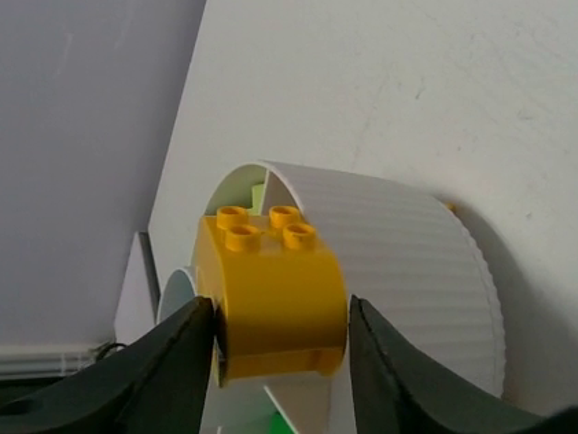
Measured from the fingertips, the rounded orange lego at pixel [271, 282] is 13 millimetres away.
